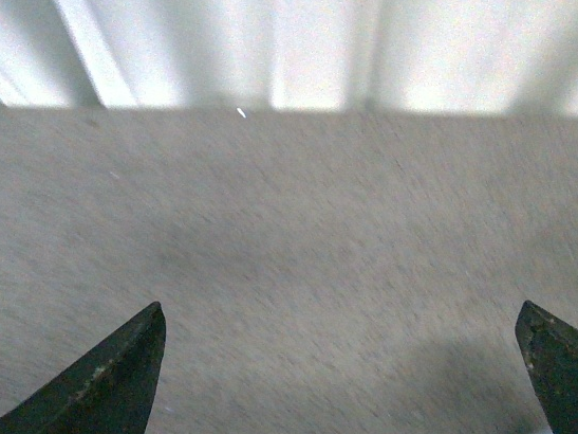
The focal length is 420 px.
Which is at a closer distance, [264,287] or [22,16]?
[264,287]

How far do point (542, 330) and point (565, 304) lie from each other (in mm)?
342

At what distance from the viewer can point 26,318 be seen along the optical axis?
360 mm

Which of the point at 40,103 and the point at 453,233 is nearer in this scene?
the point at 453,233

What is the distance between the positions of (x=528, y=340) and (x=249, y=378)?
0.891 ft

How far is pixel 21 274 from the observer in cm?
38.4

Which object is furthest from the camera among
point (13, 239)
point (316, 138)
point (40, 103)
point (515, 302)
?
point (40, 103)

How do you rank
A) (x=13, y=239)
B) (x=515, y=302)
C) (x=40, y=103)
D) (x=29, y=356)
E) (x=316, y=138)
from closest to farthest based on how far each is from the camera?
1. (x=29, y=356)
2. (x=515, y=302)
3. (x=13, y=239)
4. (x=316, y=138)
5. (x=40, y=103)

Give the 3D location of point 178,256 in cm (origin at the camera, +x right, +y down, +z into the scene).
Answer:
(-10.3, 3.7, 39.4)

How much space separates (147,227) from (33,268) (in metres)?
0.107

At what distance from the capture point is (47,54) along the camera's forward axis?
0.465 metres

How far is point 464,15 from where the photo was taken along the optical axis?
1.287 ft

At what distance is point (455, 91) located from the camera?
0.475 m

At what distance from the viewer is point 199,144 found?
476mm

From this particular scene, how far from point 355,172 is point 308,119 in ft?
0.311

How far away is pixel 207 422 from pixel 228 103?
35.8 cm

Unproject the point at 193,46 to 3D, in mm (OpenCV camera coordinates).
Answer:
(-101, -181, 453)

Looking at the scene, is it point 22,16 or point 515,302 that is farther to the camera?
point 22,16

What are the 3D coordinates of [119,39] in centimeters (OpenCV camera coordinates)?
(-17.1, -17.9, 43.1)

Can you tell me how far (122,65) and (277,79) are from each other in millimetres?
168

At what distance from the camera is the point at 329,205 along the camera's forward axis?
1.402 ft

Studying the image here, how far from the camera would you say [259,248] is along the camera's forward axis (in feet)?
1.309

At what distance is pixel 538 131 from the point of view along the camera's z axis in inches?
19.22
